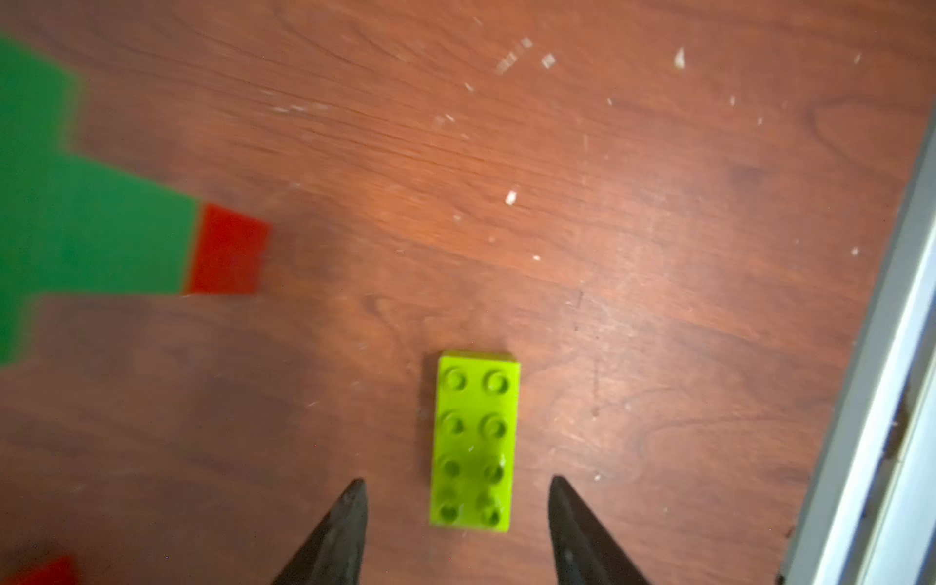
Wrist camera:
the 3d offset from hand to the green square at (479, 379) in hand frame 7 mm to the right; 6 mm up; 37 mm forward.
